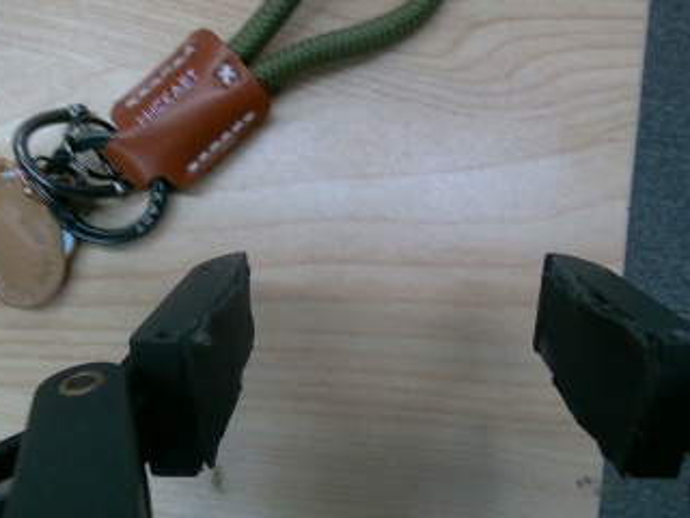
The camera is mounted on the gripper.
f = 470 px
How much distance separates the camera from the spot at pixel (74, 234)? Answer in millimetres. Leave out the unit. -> 116
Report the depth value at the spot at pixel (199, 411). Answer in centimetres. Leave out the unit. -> 6.9
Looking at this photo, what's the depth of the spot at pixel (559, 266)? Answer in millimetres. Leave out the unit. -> 91
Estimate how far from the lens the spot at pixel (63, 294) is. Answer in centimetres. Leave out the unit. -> 12.0
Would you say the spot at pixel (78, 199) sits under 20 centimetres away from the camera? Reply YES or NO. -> YES
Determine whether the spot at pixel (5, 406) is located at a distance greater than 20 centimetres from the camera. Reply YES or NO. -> NO
